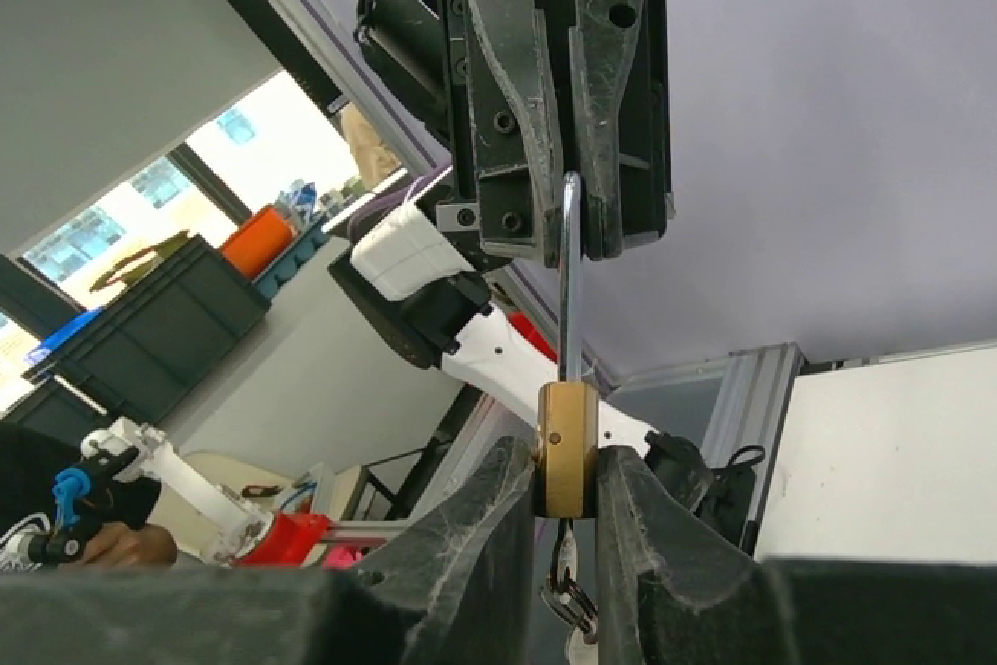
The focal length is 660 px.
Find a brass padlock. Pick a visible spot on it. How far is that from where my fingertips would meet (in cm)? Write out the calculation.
Where the fingertips would meet: pixel (568, 444), depth ≈ 14.9 cm
Brass padlock: pixel (568, 398), depth ≈ 13.2 cm
Forward = object depth - fingertip depth = 13.2 - 14.9 = -1.7 cm
Right of the fingertips ≈ 0.0 cm
Down from the fingertips ≈ -1.1 cm
Total distance = sqrt(forward^2 + right^2 + down^2) = sqrt((-1.7)^2 + 0.0^2 + (-1.1)^2) = 2.0 cm
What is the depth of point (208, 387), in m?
2.111
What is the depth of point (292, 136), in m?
2.827
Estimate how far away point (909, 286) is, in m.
0.687
